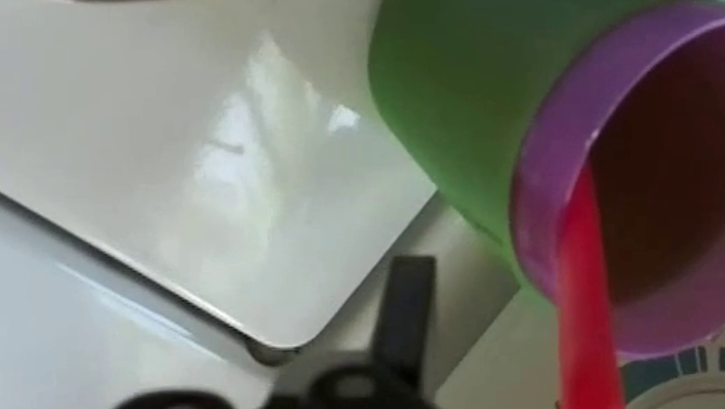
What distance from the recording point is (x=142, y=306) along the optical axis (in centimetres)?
28.1

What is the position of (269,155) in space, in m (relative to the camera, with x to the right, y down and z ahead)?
(-0.024, -0.013, 0.276)

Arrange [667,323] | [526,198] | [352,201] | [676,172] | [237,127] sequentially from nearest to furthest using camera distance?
1. [526,198]
2. [667,323]
3. [676,172]
4. [237,127]
5. [352,201]

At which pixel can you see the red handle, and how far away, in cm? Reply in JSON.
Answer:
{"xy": [593, 362], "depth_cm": 14.8}

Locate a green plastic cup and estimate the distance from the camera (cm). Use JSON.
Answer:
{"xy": [476, 56], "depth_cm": 22.1}

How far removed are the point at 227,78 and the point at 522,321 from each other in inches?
4.43

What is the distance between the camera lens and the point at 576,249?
181 millimetres

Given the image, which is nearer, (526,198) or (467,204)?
(526,198)

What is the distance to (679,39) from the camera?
0.18m

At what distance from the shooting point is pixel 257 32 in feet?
0.85

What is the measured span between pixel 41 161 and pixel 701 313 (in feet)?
0.52

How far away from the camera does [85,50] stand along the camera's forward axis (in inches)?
9.66

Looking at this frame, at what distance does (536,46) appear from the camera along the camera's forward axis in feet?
0.67

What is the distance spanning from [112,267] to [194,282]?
0.072 ft

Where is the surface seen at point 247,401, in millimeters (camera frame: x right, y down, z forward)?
(-33, 57, 302)

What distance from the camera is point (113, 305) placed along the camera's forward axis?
275 mm

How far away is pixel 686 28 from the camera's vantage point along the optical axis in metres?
0.18

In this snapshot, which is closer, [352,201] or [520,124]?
[520,124]

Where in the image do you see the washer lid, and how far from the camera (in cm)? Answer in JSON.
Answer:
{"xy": [92, 152], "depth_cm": 25.6}

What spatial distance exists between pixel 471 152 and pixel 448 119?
0.54 inches
